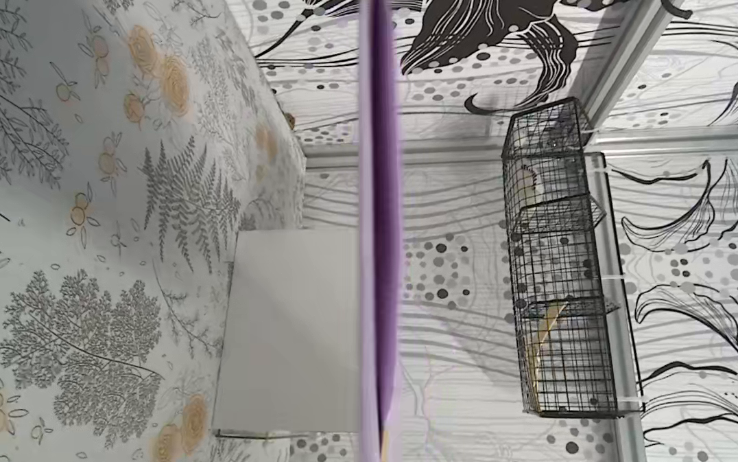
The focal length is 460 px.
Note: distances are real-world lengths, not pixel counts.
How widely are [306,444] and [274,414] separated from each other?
1.041 ft

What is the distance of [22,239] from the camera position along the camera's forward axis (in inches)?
8.33

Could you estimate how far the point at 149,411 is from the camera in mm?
310

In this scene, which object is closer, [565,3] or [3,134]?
[3,134]

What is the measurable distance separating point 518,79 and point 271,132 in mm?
327

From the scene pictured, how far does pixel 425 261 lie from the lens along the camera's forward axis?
74.2 cm

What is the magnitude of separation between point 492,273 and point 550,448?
24.5 centimetres

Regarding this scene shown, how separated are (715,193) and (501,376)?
0.402 metres

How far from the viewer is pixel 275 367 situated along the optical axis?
1.339 ft

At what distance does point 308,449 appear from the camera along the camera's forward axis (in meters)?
0.675

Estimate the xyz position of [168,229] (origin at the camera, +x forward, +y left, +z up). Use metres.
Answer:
(0.336, 0.146, 0.001)

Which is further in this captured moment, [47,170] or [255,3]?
[255,3]

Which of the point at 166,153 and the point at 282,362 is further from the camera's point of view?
the point at 282,362

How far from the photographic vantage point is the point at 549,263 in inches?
26.46

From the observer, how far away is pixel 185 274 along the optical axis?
0.361 m

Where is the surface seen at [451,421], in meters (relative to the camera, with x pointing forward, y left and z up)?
(0.675, -0.120, -0.260)

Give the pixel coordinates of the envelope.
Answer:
(376, 244)

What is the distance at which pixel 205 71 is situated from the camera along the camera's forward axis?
39.5 cm
